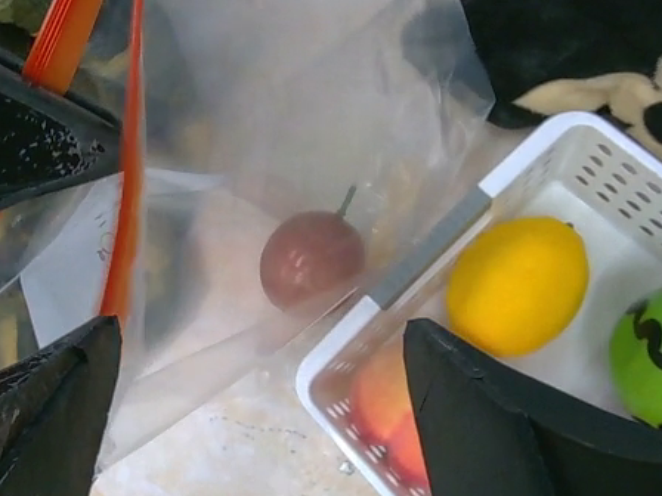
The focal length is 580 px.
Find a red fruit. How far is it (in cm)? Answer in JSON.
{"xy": [381, 406], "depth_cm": 29.8}
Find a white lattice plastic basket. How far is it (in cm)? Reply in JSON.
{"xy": [653, 231], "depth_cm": 31.7}
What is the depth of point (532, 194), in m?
0.357
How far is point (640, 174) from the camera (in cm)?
28.6
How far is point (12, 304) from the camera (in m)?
0.420
